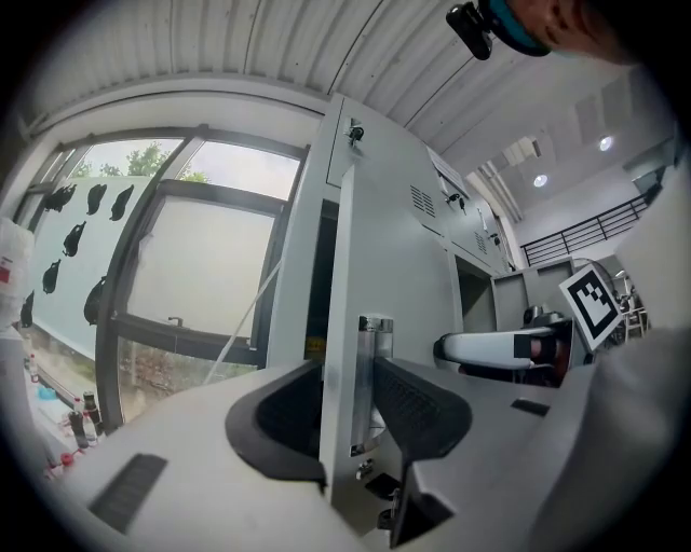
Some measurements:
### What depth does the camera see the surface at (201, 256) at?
Somewhere near 0.696 m.

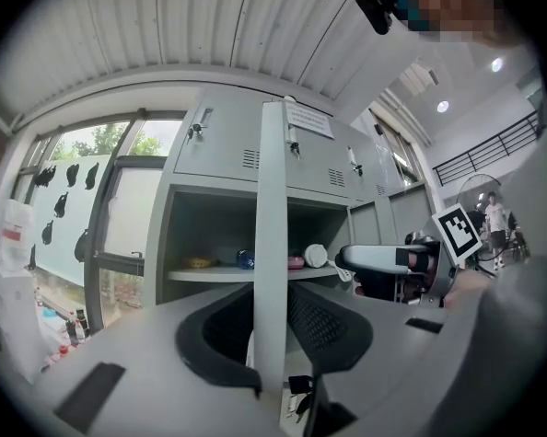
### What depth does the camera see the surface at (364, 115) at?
Somewhere near 1.771 m.

